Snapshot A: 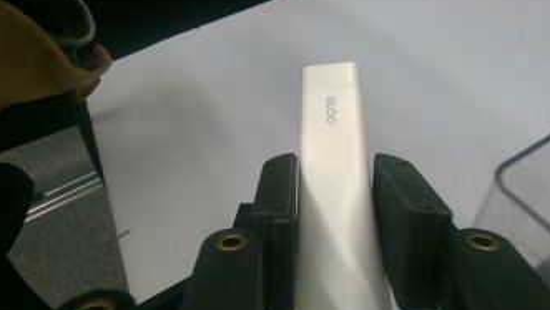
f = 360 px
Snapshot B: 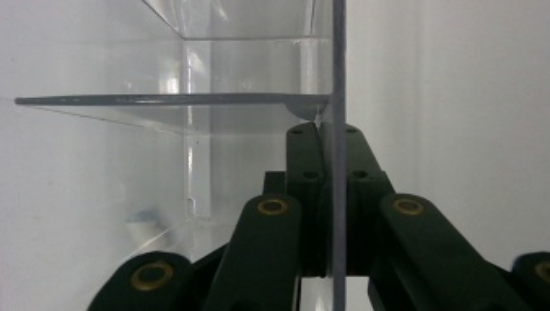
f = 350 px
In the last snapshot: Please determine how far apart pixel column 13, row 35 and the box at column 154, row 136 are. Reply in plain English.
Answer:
roughly 9.1 cm
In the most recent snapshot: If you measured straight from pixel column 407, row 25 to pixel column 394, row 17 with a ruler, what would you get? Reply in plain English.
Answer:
Just about 0.8 cm.
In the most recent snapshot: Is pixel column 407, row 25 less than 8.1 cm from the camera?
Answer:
no
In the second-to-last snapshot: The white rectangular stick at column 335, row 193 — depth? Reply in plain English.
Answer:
Roughly 7.8 cm.
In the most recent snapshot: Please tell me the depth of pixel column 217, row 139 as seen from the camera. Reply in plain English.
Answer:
The camera is 18.6 cm from pixel column 217, row 139.
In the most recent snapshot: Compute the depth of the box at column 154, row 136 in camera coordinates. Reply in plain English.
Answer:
It's roughly 18.5 cm from the lens.
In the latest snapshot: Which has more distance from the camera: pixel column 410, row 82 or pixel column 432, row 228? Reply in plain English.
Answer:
The more distant is pixel column 410, row 82.
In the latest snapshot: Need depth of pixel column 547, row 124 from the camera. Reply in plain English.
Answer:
16.6 cm.
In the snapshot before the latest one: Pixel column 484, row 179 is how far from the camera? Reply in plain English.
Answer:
Roughly 21.5 cm.
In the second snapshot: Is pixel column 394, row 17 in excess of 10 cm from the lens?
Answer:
yes
